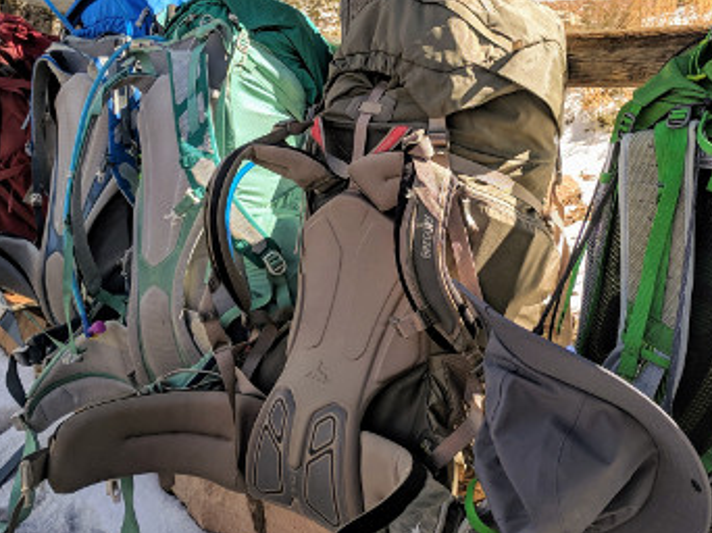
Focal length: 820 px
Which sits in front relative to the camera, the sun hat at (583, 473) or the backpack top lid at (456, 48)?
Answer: The sun hat
